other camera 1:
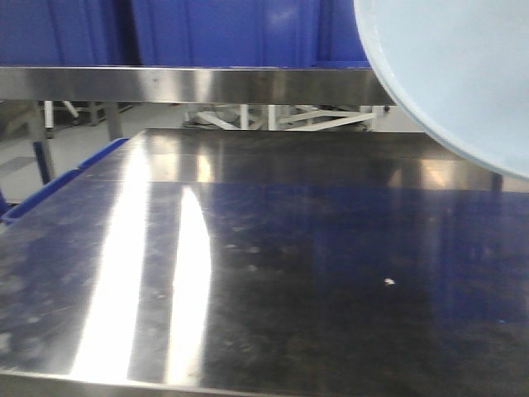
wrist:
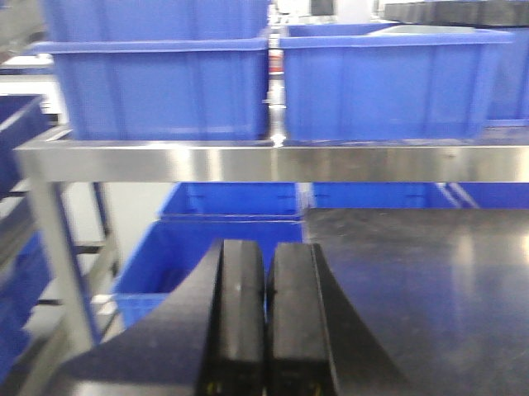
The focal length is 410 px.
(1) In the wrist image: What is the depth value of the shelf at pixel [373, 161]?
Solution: As far as I can tell, the shelf at pixel [373, 161] is 62.5 cm from the camera.
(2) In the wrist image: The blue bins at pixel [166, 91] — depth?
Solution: In camera coordinates, the blue bins at pixel [166, 91] have a depth of 65.9 cm.
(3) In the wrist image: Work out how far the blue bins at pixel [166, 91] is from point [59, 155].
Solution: A straight line from the blue bins at pixel [166, 91] to point [59, 155] would be 19.7 cm long.
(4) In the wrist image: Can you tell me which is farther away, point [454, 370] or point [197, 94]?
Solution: Checking point [454, 370] against point [197, 94], the farther from the camera turns out to be point [197, 94].
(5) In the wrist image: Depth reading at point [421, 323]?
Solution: In camera coordinates, point [421, 323] has a depth of 41.7 cm.
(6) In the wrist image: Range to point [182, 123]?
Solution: Point [182, 123] is at a depth of 68.0 cm.
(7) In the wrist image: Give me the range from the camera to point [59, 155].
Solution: The depth of point [59, 155] is 65.3 cm.
